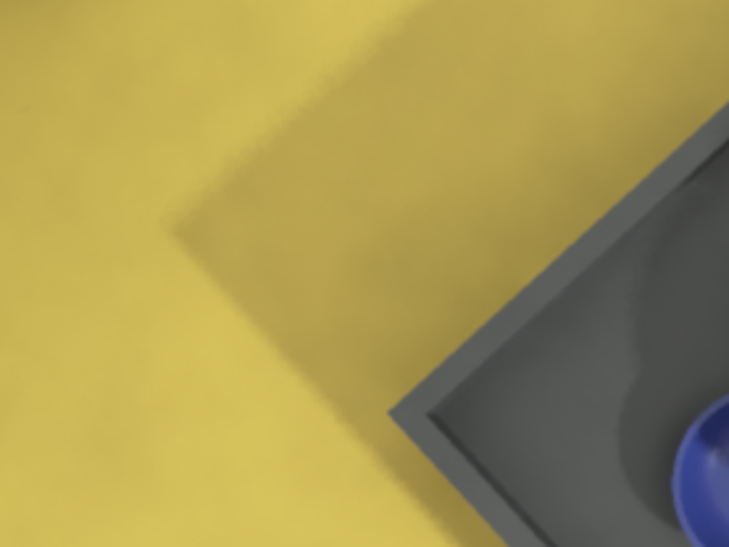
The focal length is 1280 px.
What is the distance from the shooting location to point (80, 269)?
0.587 meters

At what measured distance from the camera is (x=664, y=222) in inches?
21.92

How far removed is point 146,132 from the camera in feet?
1.936

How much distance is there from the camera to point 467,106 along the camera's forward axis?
57.5 cm

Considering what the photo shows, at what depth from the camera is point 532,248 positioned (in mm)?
565
